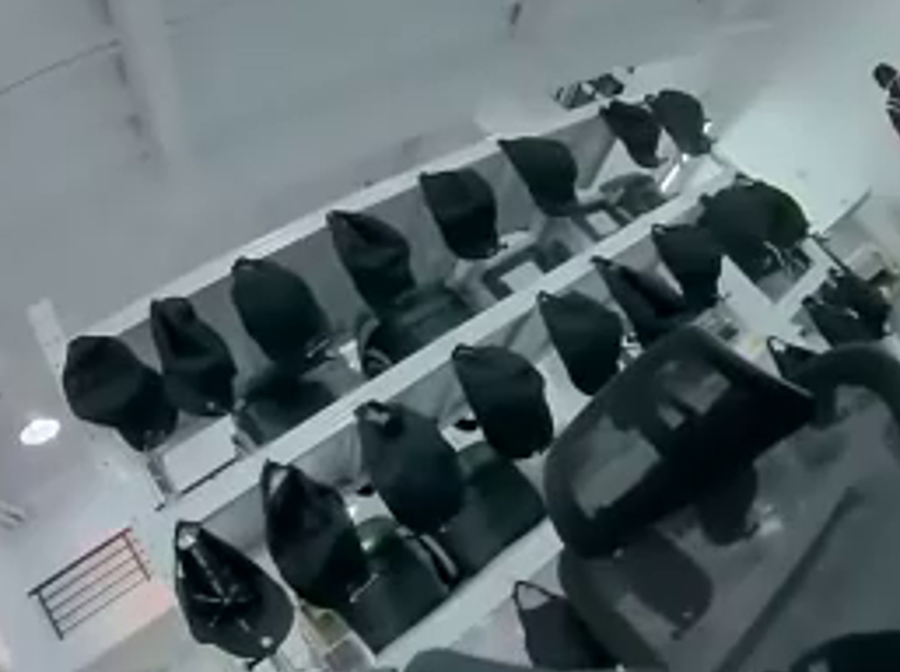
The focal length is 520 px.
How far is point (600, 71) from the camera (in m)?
2.923
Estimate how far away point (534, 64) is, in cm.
262.1
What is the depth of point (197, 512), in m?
0.880
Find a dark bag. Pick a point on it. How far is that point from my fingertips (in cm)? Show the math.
Where the fingertips would meet: pixel (381, 658), depth ≈ 10.7 cm
Dark bag: pixel (414, 470), depth ≈ 88.1 cm
Ahead = object depth - fingertip depth = 88.1 - 10.7 = 77.4 cm
Right of the fingertips ≈ 0.9 cm
Down from the fingertips ≈ 4.8 cm
Total distance = sqrt(ahead^2 + right^2 + down^2) = sqrt(77.4^2 + 0.9^2 + 4.8^2) = 77.6 cm
